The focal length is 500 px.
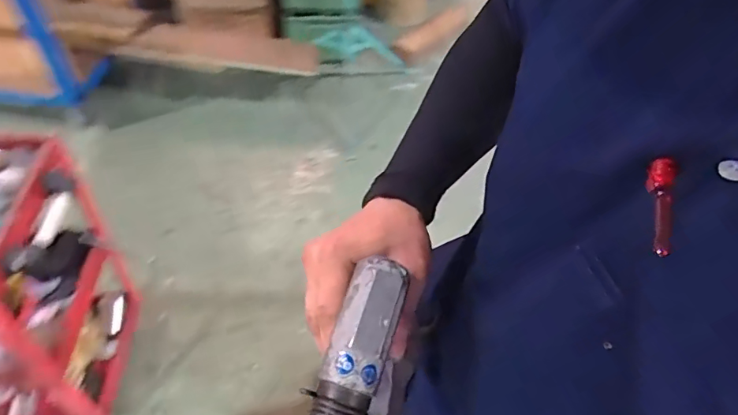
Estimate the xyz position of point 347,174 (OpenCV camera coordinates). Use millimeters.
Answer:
(-80, -121, 1846)

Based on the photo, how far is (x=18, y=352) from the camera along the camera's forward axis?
3.108ft

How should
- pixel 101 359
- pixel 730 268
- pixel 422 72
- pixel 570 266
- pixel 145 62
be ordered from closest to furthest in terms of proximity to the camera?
pixel 730 268, pixel 570 266, pixel 101 359, pixel 145 62, pixel 422 72

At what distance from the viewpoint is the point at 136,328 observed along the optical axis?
1.409m

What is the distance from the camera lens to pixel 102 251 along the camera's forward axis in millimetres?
1158

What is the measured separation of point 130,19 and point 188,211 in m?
0.867

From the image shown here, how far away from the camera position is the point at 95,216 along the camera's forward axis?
1.124m

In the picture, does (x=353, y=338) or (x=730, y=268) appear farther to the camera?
(x=353, y=338)

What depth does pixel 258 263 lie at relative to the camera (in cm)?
164.1

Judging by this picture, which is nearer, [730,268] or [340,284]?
[730,268]

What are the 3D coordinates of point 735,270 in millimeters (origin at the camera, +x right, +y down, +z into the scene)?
(140, 24, 192)

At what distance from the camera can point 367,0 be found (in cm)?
247.9

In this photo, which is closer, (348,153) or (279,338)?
(279,338)

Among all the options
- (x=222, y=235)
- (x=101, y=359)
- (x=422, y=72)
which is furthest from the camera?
(x=422, y=72)

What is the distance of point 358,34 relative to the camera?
221.4 centimetres

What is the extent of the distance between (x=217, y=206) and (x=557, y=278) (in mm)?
1639

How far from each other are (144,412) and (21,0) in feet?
4.622

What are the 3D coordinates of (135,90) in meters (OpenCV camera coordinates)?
(-0.939, -0.470, 2.014)

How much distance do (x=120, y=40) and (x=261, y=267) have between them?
1106mm

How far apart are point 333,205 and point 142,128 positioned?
0.937m

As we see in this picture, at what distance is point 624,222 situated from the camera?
0.223 m

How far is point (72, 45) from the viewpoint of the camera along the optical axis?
75.70 inches

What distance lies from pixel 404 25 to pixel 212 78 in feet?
3.293
